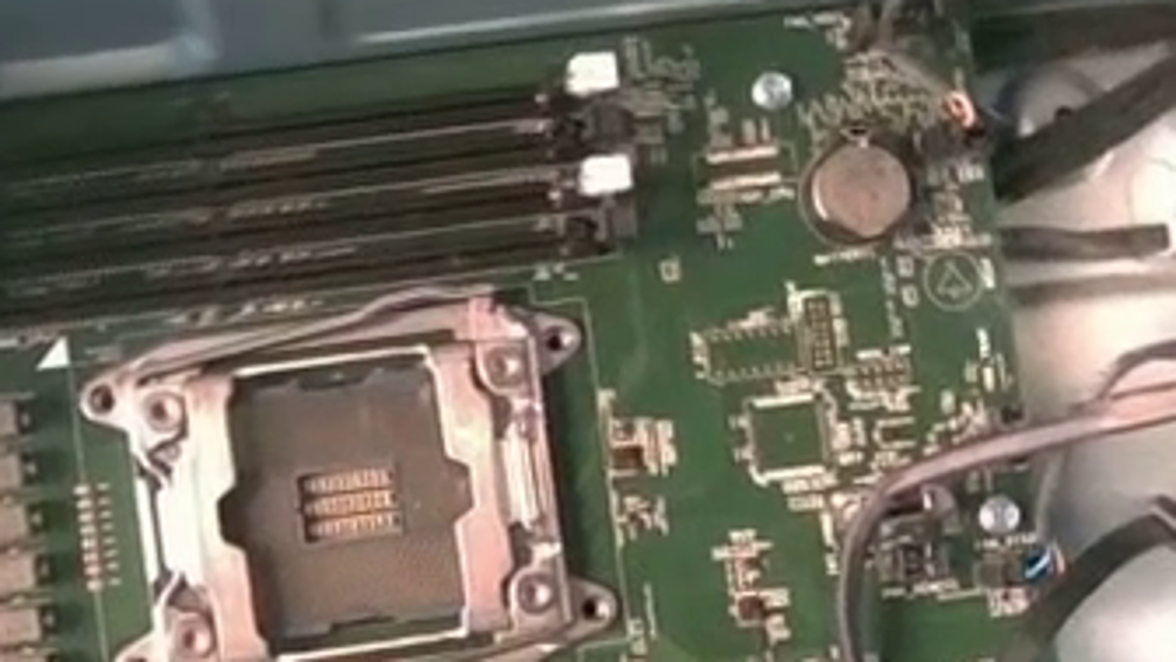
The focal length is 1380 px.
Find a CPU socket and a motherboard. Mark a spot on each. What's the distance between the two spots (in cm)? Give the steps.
CPU socket: at (344, 471), depth ≈ 28.6 cm
Motherboard: at (232, 534), depth ≈ 28.4 cm
Difference in the image plane ≈ 2.6 cm
Depth difference = 28.6 - 28.4 = 0.2 cm
Distance = sqrt(difference in the image plane^2 + depth difference^2) = sqrt(2.6^2 + 0.2^2) = 2.6 cm
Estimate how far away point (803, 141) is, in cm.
29.4
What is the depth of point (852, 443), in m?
0.292
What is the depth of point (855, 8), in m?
0.292
